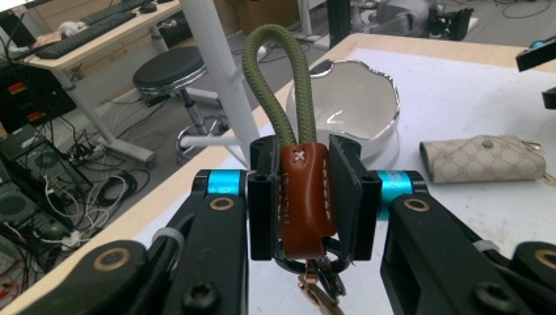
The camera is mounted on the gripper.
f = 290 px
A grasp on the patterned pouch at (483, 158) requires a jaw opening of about 5.1 cm.
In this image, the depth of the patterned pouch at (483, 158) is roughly 30.5 cm.
